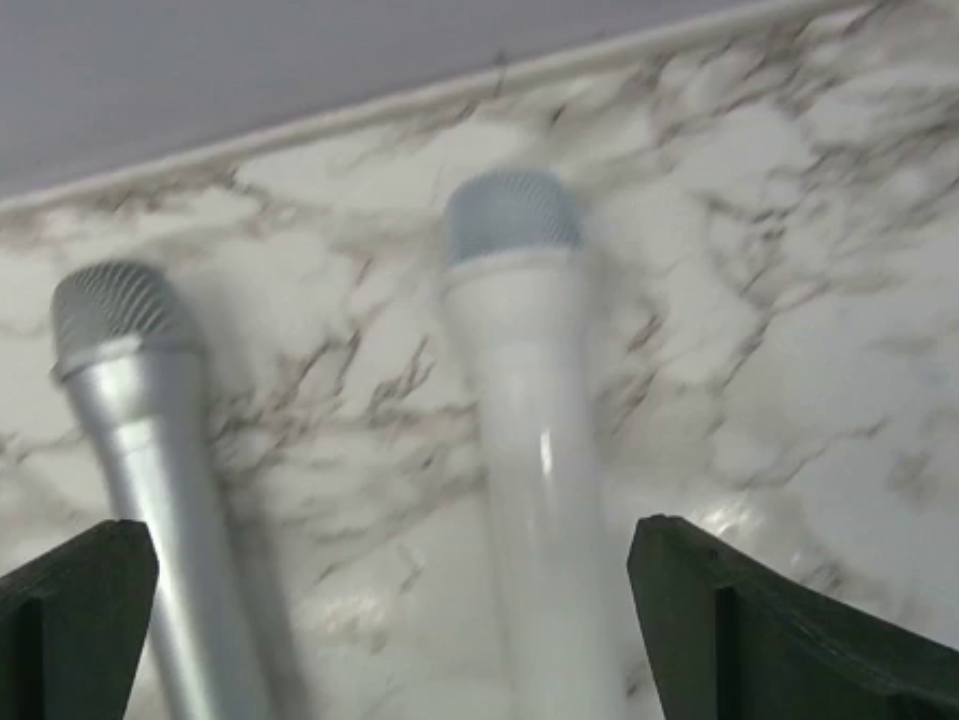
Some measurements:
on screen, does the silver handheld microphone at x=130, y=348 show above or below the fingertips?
above
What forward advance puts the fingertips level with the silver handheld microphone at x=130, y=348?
10.9 centimeters
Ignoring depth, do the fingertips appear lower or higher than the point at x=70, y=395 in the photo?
lower
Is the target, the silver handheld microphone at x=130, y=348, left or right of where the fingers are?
left
